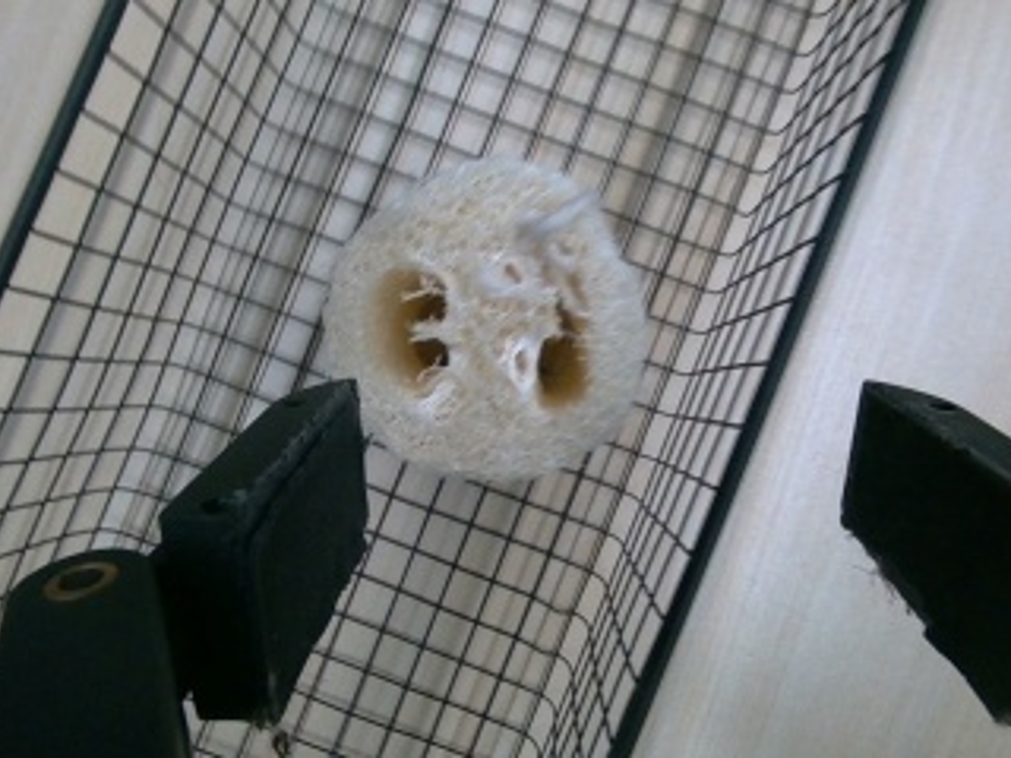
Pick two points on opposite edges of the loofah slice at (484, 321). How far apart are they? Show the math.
Real span ≈ 5.8 cm
Endpoints: (405, 200), (576, 462)
Span in pixels = √((576 − 405)² + (462 − 200)²) = 313 px
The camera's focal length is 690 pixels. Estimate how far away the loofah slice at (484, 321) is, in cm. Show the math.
Distance from the camera = focal length × real span ÷ span in pixels = 690 × 5.8 ÷ 313 = 12.8 cm
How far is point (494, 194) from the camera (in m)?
0.12
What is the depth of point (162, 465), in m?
0.21
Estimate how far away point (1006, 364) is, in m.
0.21
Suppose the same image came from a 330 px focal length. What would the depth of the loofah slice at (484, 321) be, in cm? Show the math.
Distance from the camera = focal length × real span ÷ span in pixels = 330 × 5.8 ÷ 313 = 6.1 cm
